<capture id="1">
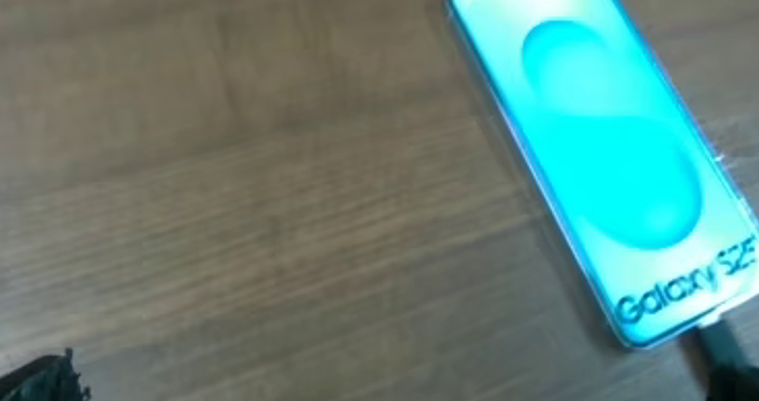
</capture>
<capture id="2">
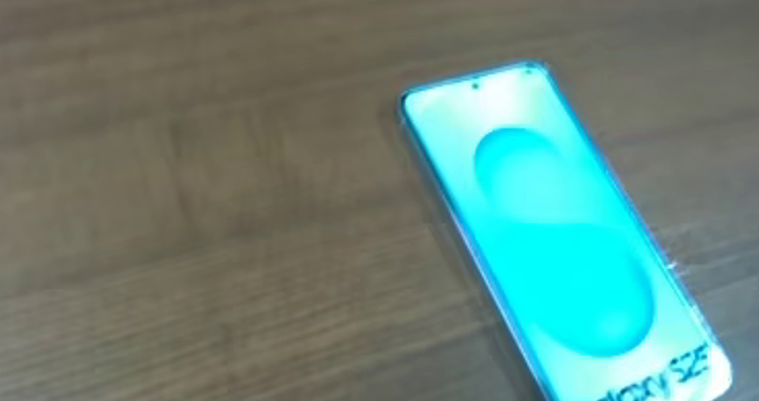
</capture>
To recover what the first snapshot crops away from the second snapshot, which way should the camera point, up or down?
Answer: Up.
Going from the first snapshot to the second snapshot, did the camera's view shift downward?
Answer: No.
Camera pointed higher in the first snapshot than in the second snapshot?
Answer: No.
